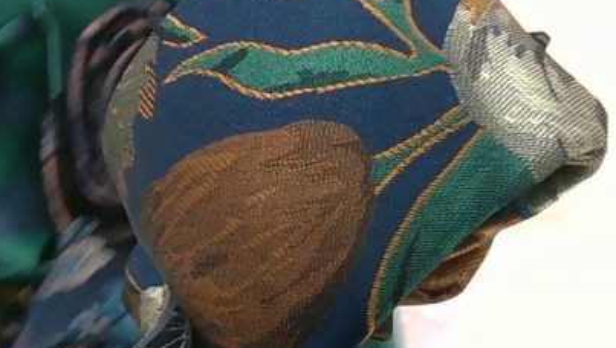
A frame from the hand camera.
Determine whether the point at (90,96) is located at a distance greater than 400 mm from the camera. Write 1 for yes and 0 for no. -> 0
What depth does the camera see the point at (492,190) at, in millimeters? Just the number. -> 89
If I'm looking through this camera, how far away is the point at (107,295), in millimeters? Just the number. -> 215
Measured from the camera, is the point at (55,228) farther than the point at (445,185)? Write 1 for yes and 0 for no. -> 1
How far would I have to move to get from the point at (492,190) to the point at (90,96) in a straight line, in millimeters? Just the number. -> 192
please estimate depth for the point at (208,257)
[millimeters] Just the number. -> 93
